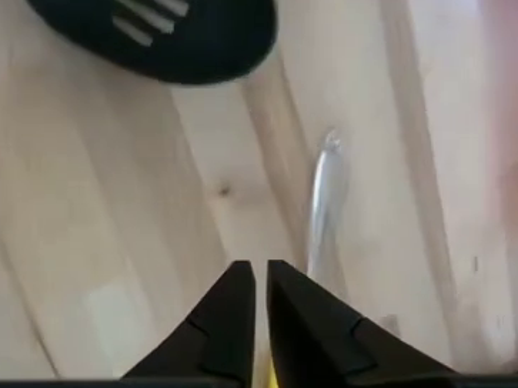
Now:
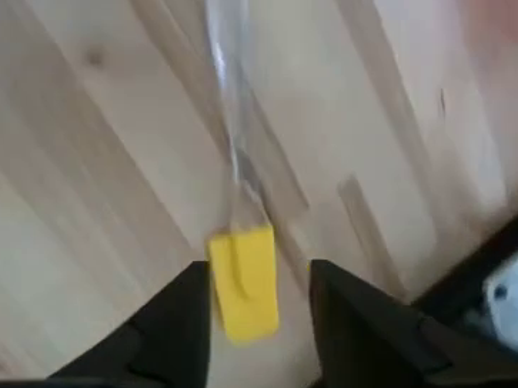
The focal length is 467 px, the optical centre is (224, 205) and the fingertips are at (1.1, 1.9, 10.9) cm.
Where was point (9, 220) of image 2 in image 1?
[125, 302]
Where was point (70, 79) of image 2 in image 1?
[202, 203]
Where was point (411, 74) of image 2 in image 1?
[455, 242]
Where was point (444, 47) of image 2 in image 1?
[484, 224]
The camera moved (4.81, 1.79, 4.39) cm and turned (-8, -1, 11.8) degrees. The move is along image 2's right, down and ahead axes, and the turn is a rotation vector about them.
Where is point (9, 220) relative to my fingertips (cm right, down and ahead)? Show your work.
In image 1: (125, 302)
Lens distortion: small
Corrected for the turn = (125, 302) rotated by (8, 1, -11.8) degrees = (150, 253)
Shift in x = 150 - 9 = 141 px
Pixels from centre = 150 - 224 = -74 px
Depth = (focal length · move right - pixels from centre · move ahead) / shift = (467 · 4.81 - (-74) · 4.39) / 141 = (2246.27 - (-324.86)) / 141 = 2571.13 / 141 = 18.2 cm
Right of the camera = (x - centre x) · depth / focal length = (9 - 224) · 18.2 / 467 = -8.4 cm
Down from the camera = (y - centre y) · depth / focal length = (220 - 205) · 18.2 / 467 = 0.6 cm
Offset = (right, down, depth) - fingertips = (-8.4, 0.6, 18.2) - (1.1, 1.9, 10.9) = (-9.5, -1.3, 7.3) cm
Between the fingers? no
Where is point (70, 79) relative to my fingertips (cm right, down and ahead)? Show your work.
In image 1: (202, 203)
Lens distortion: small
Corrected for the turn = (202, 203) rotated by (8, 1, -11.8) degrees = (203, 142)
Shift in x = 203 - 70 = 133 px
Pixels from centre = 203 - 224 = -21 px
Depth = (focal length · move right - pixels from centre · move ahead) / shift = (467 · 4.81 - (-21) · 4.39) / 133 = (2246.27 - (-92.19)) / 133 = 2338.46 / 133 = 17.6 cm
Right of the camera = (x - centre x) · depth / focal length = (70 - 224) · 17.6 / 467 = -5.8 cm
Down from the camera = (y - centre y) · depth / focal length = (79 - 205) · 17.6 / 467 = -4.7 cm
Offset = (right, down, depth) - fingertips = (-5.8, -4.7, 17.6) - (1.1, 1.9, 10.9) = (-6.9, -6.6, 6.7) cm
Between the fingers? no
